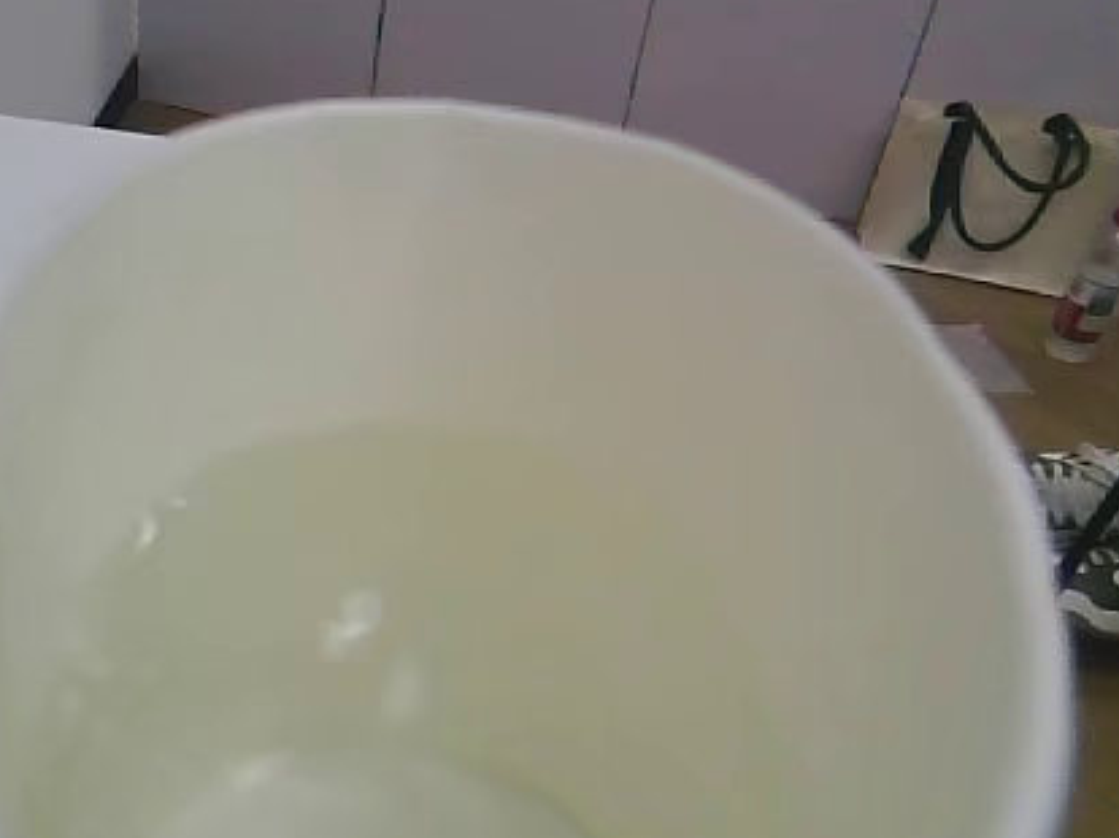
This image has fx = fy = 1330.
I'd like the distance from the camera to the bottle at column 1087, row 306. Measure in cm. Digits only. 210.2
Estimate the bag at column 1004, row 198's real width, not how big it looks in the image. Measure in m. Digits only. 0.361
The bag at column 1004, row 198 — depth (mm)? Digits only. 2142
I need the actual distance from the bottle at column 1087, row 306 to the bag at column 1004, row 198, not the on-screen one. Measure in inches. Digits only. 8.3
